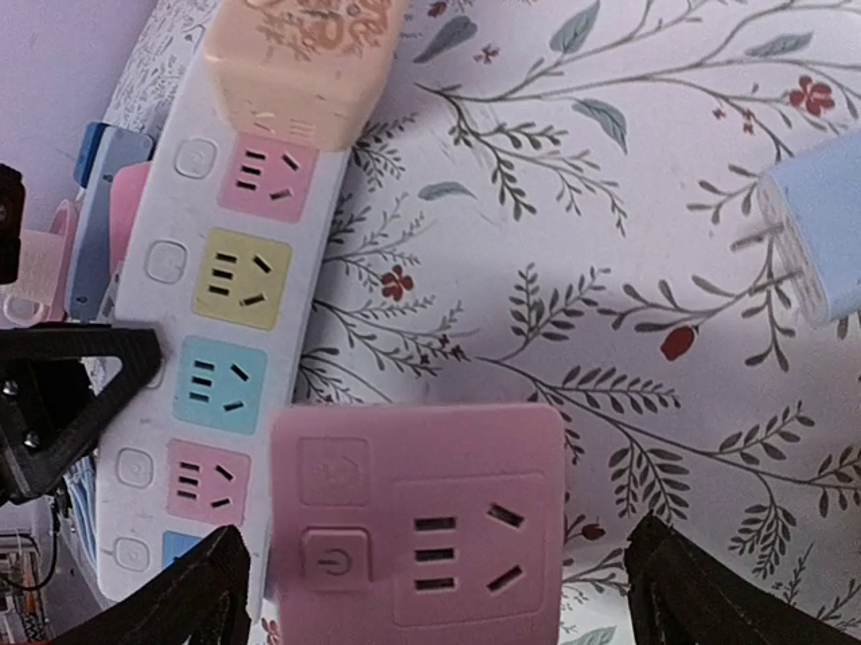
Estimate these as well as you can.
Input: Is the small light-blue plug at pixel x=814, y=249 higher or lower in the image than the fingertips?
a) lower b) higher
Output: b)
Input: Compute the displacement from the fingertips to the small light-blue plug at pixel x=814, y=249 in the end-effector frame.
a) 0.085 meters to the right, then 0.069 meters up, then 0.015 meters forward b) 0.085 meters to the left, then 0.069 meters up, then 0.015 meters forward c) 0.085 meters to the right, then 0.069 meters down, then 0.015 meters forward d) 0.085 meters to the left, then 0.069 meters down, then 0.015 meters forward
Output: a)
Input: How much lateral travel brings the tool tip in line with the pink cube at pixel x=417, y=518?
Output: 0.004 meters to the left
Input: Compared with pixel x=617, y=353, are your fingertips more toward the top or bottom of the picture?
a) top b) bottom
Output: b)
